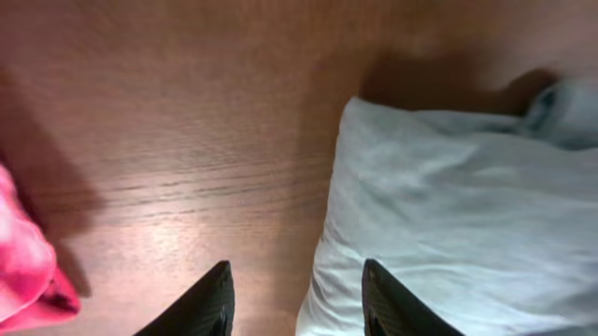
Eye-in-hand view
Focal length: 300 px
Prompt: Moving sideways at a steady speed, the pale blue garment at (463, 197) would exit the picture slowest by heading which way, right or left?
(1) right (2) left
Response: (2) left

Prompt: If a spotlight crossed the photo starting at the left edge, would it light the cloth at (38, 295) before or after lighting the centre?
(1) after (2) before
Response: (2) before

